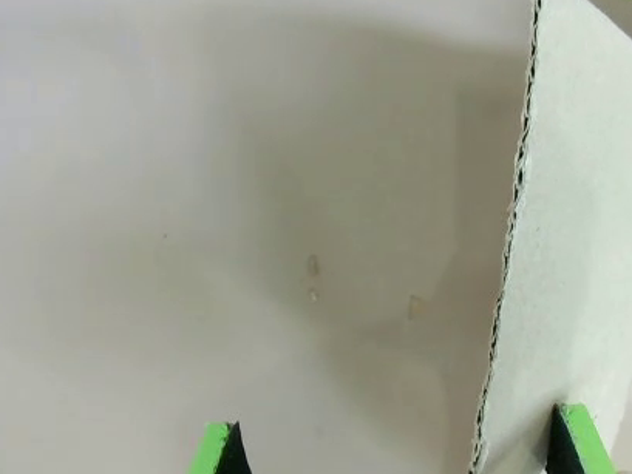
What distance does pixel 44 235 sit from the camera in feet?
0.818

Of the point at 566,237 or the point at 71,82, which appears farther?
the point at 71,82

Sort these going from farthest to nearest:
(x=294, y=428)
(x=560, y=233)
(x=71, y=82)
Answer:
(x=294, y=428)
(x=71, y=82)
(x=560, y=233)

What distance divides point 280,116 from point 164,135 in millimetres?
54

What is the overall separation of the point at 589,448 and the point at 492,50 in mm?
207

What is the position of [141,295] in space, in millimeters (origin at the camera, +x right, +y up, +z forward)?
(-84, -28, 261)

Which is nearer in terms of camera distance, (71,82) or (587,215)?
(587,215)

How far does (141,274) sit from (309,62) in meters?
0.127

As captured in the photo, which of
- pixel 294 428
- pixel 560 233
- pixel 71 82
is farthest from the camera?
pixel 294 428

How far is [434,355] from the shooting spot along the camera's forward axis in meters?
0.288

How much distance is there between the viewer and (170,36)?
0.791 feet

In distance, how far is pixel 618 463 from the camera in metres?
0.323

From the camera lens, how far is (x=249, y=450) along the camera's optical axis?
28.4cm

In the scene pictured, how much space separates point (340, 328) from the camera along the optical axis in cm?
27.8

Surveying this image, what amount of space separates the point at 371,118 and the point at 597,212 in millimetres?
147

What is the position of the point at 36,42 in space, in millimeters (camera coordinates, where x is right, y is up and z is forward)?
(-133, 92, 232)

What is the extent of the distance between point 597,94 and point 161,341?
22.3 centimetres

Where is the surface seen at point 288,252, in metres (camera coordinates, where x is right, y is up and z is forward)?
(-0.013, -0.007, 0.267)

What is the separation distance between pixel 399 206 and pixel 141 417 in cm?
17.1

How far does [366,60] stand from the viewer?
10.03 inches

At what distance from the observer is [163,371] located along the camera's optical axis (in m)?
0.270

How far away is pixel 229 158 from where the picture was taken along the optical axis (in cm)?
25.5
